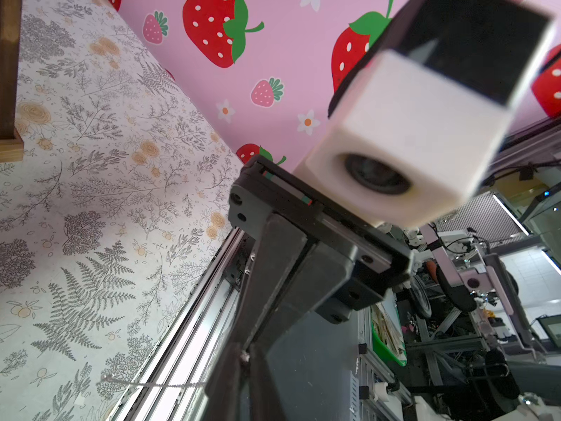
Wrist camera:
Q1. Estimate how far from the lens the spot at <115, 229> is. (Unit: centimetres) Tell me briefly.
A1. It's roughly 34 cm from the lens.

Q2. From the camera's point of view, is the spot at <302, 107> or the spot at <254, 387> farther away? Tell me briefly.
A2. I'd go with the spot at <302, 107>.

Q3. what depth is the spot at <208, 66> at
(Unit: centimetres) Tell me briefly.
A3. About 66 cm from the camera.

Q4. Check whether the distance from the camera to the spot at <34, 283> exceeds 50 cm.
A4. No

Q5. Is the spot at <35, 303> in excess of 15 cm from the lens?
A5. Yes

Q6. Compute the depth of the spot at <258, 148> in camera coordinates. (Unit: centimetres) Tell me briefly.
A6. Depth: 76 cm.

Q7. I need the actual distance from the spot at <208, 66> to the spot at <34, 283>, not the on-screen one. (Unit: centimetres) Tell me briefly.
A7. Roughly 63 cm in a straight line.

